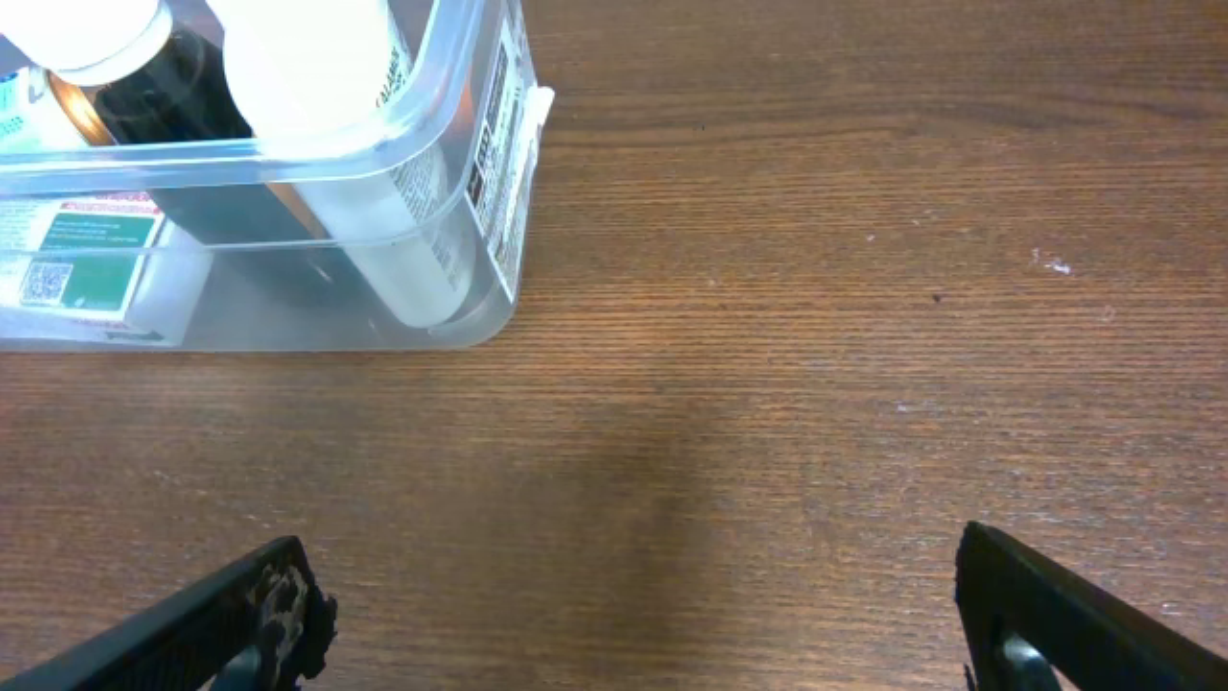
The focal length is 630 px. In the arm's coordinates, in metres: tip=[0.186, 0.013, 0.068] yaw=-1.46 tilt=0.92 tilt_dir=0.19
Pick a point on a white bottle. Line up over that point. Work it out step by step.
White bottle: at (317, 58)
Going straight down, the gripper lands at: (639, 614)
Error right in the image ≈ -0.059 m
Error up in the image ≈ 0.098 m
Image right, in the arm's axes = (cos(yaw), sin(yaw)) = (cos(-1.46), sin(-1.46)) = (0.111, -0.994)
Image up, in the arm's axes = (-sin(yaw), cos(yaw)) = (0.994, 0.111)
Move = error right * image right + error up * image up = -0.059 * (0.111, -0.994) + 0.098 * (0.994, 0.111) = (0.091, 0.070) m
Goal = tip + move = (0.186, 0.013) + (0.091, 0.070) = (0.277, 0.083) m
Distance to move = sqrt(0.091^2 + 0.070^2) = 0.115 m
Lined up to begin with (within 0.02 m)? 0.115 >= 0.02, so no
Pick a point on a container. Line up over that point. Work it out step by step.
Container: at (446, 141)
Going straight down, the gripper lands at: (639, 614)
Error right in the image ≈ -0.033 m
Error up in the image ≈ 0.083 m
Image right, in the arm's axes = (cos(yaw), sin(yaw)) = (cos(-1.46), sin(-1.46)) = (0.111, -0.994)
Image up, in the arm's axes = (-sin(yaw), cos(yaw)) = (0.994, 0.111)
Move = error right * image right + error up * image up = -0.033 * (0.111, -0.994) + 0.083 * (0.994, 0.111) = (0.079, 0.042) m
Goal = tip + move = (0.186, 0.013) + (0.079, 0.042) = (0.265, 0.055) m
Distance to move = sqrt(0.079^2 + 0.042^2) = 0.089 m
Lined up to begin with (within 0.02 m)? 0.089 >= 0.02, so no
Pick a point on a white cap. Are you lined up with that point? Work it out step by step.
White cap: at (91, 39)
Going straight down, the gripper lands at: (639, 614)
Error right in the image ≈ -0.108 m
Error up in the image ≈ 0.104 m
Image right, in the arm's axes = (cos(yaw), sin(yaw)) = (cos(-1.46), sin(-1.46)) = (0.111, -0.994)
Image up, in the arm's axes = (-sin(yaw), cos(yaw)) = (0.994, 0.111)
Move = error right * image right + error up * image up = -0.108 * (0.111, -0.994) + 0.104 * (0.994, 0.111) = (0.091, 0.119) m
Goal = tip + move = (0.186, 0.013) + (0.091, 0.119) = (0.277, 0.132) m
Distance to move = sqrt(0.091^2 + 0.119^2) = 0.150 m
Lined up (within 0.02 m)? 0.150 >= 0.02, so no
